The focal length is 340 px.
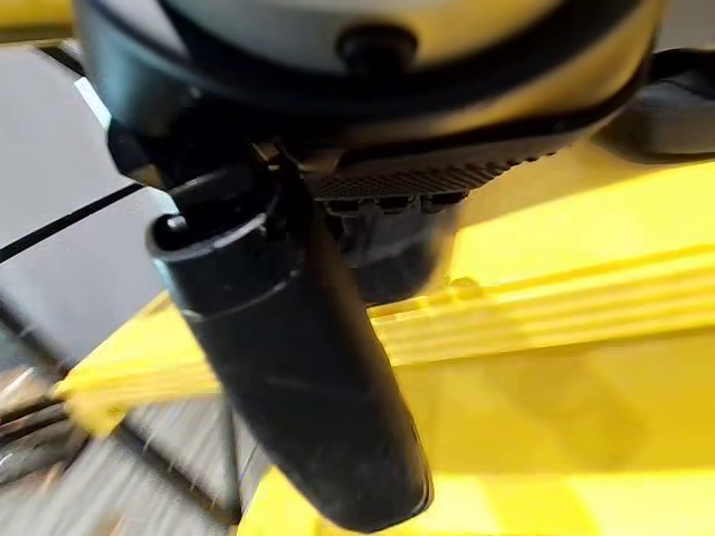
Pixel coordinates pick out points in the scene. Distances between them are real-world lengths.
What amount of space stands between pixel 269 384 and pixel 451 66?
5.7 centimetres

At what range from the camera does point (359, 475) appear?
7.5 cm

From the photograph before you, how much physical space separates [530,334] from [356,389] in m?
0.167

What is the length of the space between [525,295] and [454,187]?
5.75 inches

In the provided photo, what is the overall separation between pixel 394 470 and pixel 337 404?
0.027 meters

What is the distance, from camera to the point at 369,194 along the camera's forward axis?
76mm

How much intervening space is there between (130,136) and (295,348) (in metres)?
0.042

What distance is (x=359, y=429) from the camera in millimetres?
69

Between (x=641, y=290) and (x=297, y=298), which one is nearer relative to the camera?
(x=297, y=298)

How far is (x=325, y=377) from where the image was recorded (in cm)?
6.1

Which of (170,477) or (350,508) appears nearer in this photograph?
(350,508)

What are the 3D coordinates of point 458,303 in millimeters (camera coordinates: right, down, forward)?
(66, 16, 218)

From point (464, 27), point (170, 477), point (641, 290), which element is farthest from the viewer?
point (170, 477)

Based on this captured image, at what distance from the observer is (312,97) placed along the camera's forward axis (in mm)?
47

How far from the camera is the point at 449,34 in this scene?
4.3 cm

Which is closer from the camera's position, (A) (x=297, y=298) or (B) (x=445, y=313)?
(A) (x=297, y=298)

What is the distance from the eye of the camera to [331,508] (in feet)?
0.261

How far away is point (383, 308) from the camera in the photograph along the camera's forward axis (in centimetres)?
25.0

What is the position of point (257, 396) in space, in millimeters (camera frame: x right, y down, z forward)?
(-18, 21, 61)

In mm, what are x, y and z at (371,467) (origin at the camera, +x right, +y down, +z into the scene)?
(3, 42, 75)

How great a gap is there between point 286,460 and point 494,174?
0.242 ft

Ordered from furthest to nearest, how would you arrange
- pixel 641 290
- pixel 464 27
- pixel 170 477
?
pixel 170 477 → pixel 641 290 → pixel 464 27

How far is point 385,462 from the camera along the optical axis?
0.075 meters
